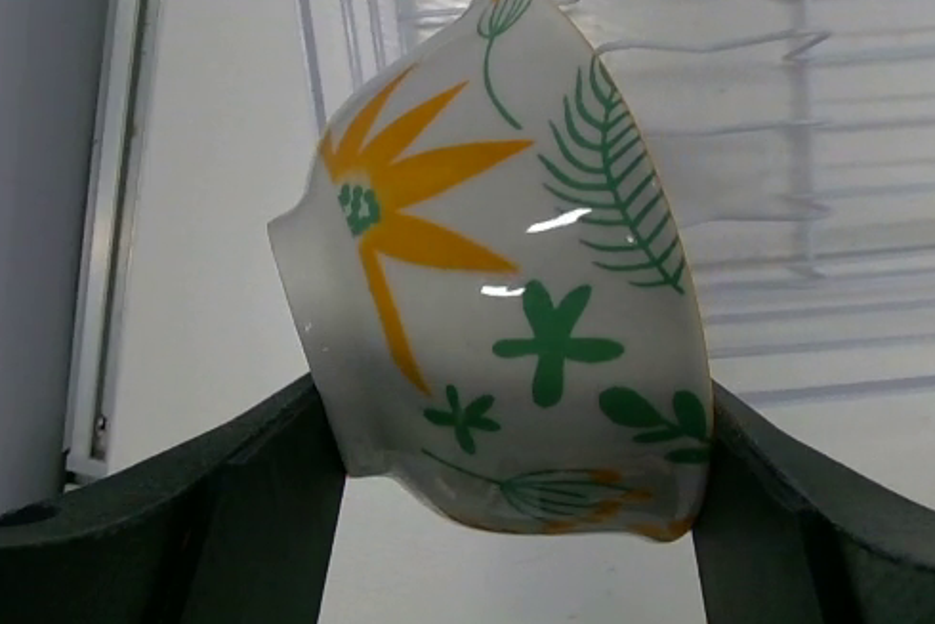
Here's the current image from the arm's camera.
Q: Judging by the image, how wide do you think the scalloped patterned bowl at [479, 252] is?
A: Maybe 6.2 centimeters.
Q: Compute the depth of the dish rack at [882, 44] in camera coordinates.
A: 33.9 centimeters, roughly.
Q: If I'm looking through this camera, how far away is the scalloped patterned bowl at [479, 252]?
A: I'd say 10.7 centimeters.
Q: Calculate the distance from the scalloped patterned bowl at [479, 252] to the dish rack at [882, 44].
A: Estimated: 30.4 centimeters.
